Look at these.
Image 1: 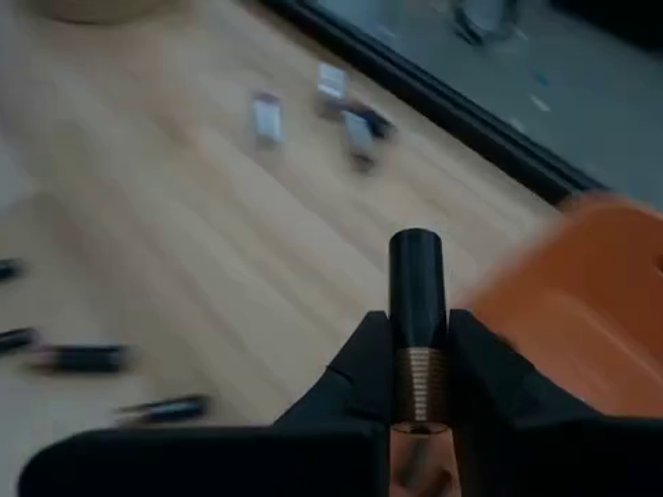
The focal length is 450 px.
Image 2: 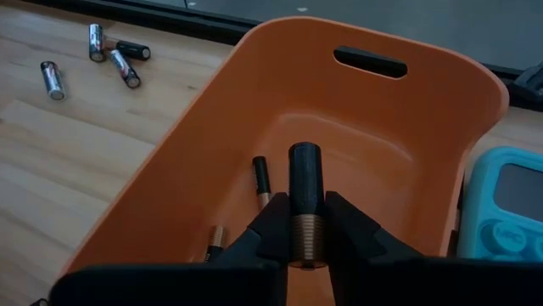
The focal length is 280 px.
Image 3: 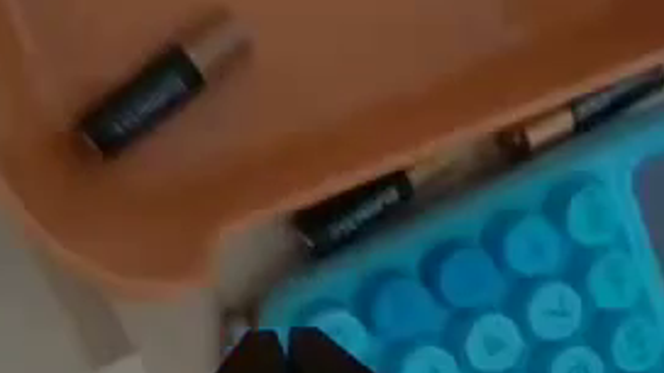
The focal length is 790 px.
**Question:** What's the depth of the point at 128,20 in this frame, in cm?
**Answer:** About 20.3cm

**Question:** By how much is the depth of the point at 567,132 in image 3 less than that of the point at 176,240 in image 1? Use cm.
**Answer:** 5.0cm

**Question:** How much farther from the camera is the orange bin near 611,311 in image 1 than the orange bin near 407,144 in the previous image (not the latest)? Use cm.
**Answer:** 5.4cm

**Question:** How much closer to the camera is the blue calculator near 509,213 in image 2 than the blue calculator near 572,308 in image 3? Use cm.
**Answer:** 6.2cm

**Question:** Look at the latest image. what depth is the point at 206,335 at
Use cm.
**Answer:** About 21.4cm

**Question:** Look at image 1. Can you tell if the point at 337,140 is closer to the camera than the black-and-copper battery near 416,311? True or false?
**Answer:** False

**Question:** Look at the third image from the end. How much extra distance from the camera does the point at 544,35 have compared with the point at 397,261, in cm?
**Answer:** About 185.5cm

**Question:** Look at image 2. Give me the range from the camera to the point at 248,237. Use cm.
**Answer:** About 6.9cm

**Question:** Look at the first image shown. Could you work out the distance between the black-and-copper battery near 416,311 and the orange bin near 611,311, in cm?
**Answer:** About 21.5cm

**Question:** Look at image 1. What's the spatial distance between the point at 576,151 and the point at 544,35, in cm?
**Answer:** About 74.5cm

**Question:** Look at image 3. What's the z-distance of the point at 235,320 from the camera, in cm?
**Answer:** About 21.7cm

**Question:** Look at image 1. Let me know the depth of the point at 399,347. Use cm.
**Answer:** About 9.2cm

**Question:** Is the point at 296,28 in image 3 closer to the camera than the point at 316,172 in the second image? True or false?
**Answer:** False

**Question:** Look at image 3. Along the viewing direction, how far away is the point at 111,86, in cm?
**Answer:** About 20.2cm

